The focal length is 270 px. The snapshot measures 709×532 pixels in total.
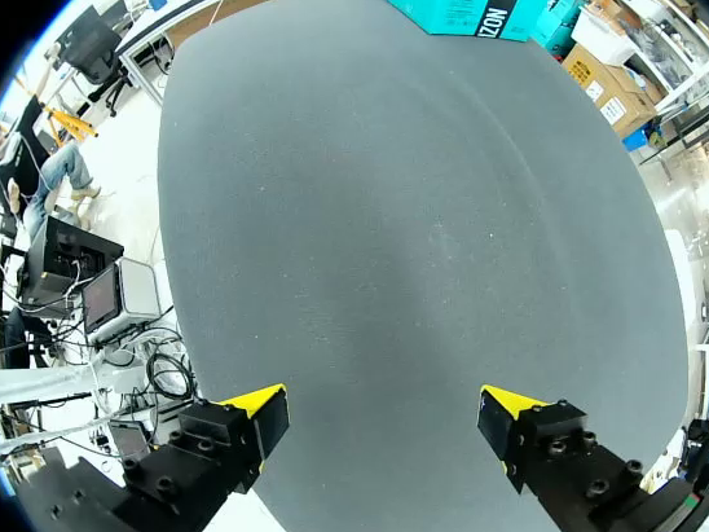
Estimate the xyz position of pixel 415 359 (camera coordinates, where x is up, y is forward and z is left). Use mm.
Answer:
(-77, 212, -50)

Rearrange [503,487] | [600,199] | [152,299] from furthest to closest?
[152,299] → [600,199] → [503,487]

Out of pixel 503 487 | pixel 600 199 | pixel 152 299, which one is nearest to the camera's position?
pixel 503 487

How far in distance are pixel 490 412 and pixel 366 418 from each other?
150 mm

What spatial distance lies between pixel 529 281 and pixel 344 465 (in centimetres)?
24.4

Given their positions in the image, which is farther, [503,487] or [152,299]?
[152,299]

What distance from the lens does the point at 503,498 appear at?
0.571 feet

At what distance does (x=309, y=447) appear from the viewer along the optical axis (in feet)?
0.651

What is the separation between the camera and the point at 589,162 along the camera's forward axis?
25.5 centimetres

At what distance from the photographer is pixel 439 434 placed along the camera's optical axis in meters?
0.197

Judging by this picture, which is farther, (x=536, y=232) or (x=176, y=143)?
(x=176, y=143)

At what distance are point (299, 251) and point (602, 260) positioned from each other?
0.341m

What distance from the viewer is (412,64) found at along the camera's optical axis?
0.288 meters

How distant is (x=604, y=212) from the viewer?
0.238 meters

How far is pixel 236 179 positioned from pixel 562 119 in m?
0.441

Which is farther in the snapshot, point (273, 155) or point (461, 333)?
point (273, 155)

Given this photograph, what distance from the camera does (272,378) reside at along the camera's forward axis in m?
0.213

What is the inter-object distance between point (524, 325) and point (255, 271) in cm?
25.2

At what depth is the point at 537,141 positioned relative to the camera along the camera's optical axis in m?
0.259

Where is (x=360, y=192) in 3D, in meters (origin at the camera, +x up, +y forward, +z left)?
(0.068, 0.245, -0.005)

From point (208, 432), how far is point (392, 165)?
0.830ft

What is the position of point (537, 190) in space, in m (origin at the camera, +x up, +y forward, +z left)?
(0.087, 0.243, -0.199)

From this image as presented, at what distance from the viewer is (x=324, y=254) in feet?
0.766
